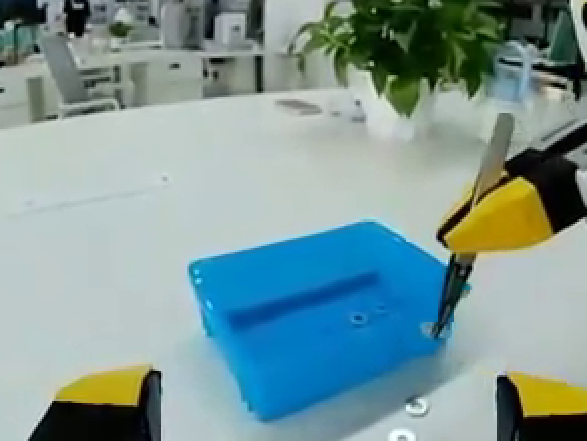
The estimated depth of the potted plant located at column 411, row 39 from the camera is 24.5 inches.
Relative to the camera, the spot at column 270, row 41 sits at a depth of 129.4 inches.
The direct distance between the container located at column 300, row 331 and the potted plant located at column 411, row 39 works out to 20.4 inches.
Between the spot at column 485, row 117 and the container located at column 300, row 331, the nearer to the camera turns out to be the container located at column 300, row 331.
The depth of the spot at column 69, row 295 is 13.6 inches.
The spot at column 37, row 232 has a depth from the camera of 17.4 inches.
